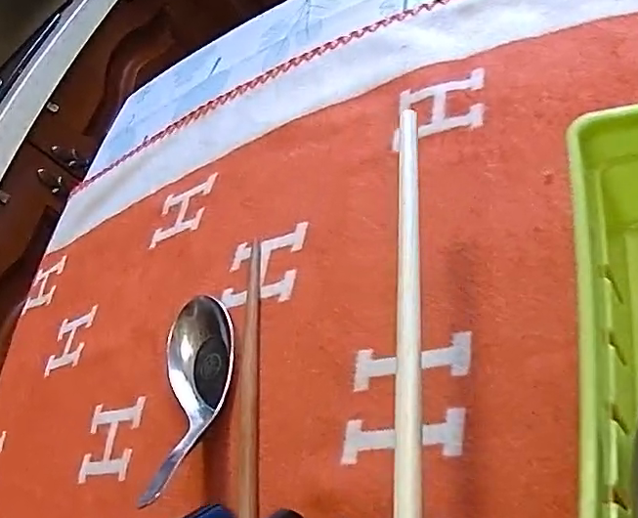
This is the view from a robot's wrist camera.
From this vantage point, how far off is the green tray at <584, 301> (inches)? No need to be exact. Depth: 5 inches.
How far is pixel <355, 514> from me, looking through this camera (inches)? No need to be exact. Approximately 7 inches.
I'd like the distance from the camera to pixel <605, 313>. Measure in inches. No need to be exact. 5 inches.
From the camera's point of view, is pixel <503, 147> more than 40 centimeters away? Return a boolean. false
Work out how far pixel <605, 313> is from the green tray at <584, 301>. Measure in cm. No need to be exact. My estimate is 1 centimeter.
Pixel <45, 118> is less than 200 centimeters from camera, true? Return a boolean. true
